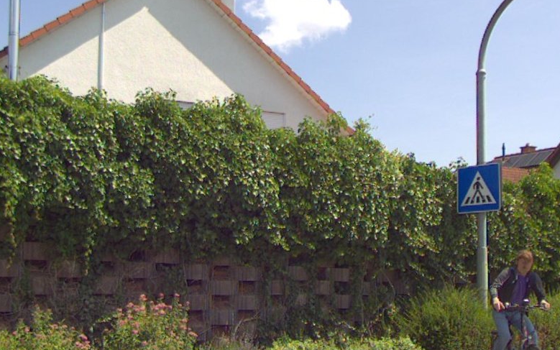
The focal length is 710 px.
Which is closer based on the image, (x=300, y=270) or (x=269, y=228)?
(x=269, y=228)

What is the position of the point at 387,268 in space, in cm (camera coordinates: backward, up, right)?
(-1189, -150, 175)

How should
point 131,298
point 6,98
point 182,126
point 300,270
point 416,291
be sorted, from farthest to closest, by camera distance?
1. point 416,291
2. point 300,270
3. point 182,126
4. point 131,298
5. point 6,98

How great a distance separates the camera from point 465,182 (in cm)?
1220

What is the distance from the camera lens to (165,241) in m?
9.36

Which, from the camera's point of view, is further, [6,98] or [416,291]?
[416,291]

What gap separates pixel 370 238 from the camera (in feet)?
36.2

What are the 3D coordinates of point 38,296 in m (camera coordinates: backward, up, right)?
(-8.29, -1.41, -2.95)

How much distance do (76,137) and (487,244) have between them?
7507 millimetres

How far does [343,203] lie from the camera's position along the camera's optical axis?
10.5 metres

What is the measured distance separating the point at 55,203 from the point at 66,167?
0.44m

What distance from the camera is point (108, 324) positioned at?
28.4 ft

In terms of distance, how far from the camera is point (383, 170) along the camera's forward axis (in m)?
11.2

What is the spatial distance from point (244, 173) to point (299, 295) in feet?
7.68

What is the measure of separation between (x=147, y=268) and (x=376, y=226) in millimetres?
3648

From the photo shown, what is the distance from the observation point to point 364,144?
443 inches

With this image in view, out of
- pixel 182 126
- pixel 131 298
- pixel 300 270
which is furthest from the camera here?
pixel 300 270

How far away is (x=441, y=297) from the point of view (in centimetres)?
1130

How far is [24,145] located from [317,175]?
430 centimetres

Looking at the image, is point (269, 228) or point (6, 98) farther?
point (269, 228)

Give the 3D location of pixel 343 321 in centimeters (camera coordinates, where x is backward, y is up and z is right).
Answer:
(-1116, -222, 99)

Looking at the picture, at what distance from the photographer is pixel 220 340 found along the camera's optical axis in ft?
30.8

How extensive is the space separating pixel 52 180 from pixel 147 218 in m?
1.37
